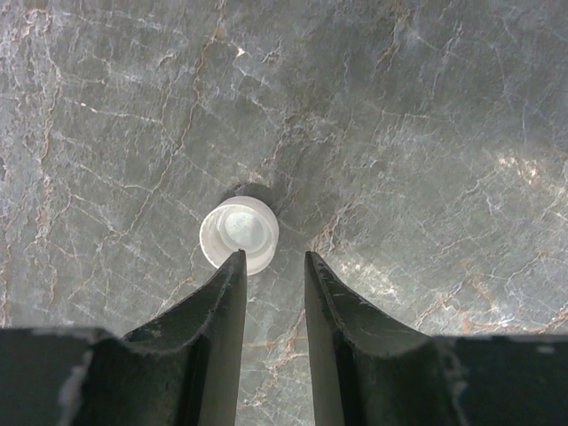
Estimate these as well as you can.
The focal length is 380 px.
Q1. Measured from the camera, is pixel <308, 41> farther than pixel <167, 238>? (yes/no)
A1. no

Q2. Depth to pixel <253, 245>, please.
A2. 16.4 centimetres

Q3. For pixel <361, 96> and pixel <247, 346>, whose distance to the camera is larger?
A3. pixel <247, 346>

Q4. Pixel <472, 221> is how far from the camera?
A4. 15.3 centimetres

